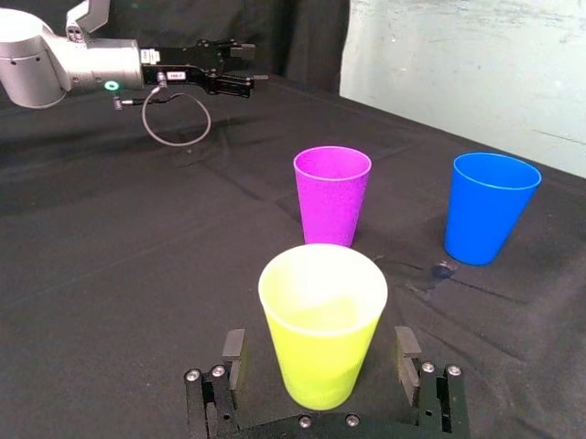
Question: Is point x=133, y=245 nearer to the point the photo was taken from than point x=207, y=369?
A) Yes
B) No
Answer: B

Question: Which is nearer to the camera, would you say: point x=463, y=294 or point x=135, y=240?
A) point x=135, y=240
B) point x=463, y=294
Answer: B

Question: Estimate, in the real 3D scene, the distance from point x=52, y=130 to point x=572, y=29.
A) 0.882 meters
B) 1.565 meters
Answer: A

